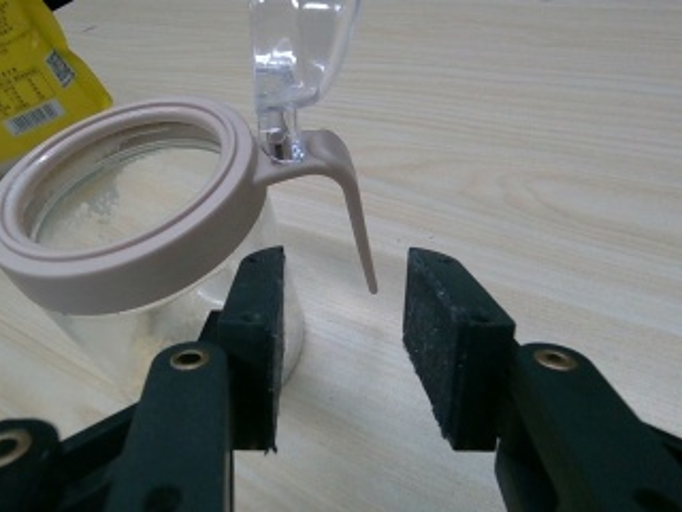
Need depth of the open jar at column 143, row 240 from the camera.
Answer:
About 10.7 centimeters
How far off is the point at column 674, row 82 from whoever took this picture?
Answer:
About 29.0 centimeters
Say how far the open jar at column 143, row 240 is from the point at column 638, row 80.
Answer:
About 31.3 centimeters
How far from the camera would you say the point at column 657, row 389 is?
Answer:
About 16.8 centimeters
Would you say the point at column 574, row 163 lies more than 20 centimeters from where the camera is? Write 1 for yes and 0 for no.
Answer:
1
